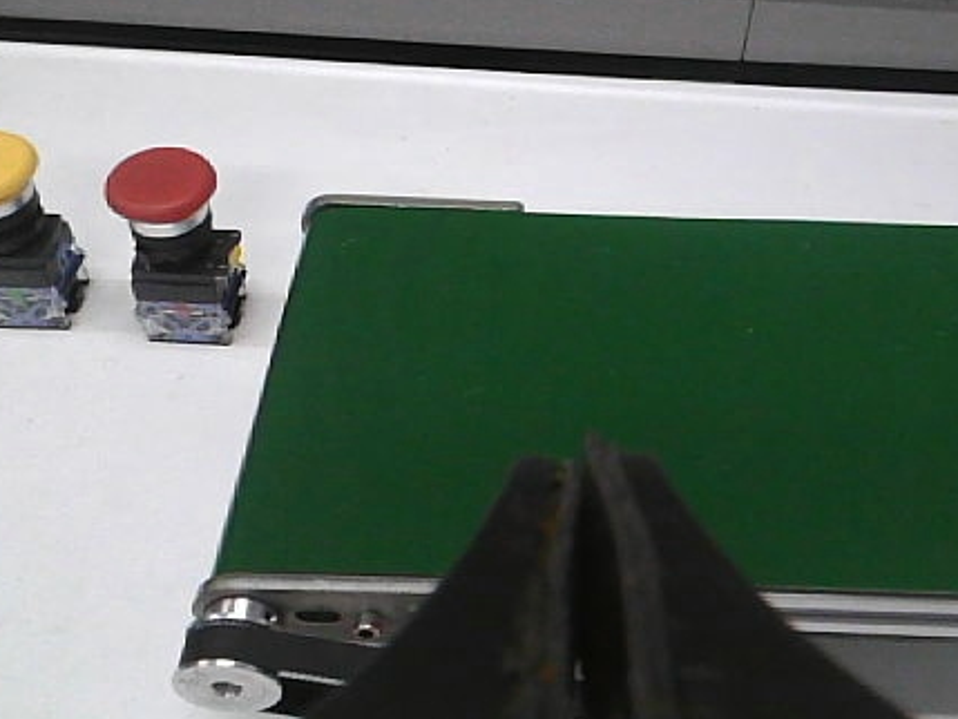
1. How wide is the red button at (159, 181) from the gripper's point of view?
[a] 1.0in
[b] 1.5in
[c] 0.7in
[b] 1.5in
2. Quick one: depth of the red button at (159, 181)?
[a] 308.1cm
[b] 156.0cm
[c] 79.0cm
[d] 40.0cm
[d] 40.0cm
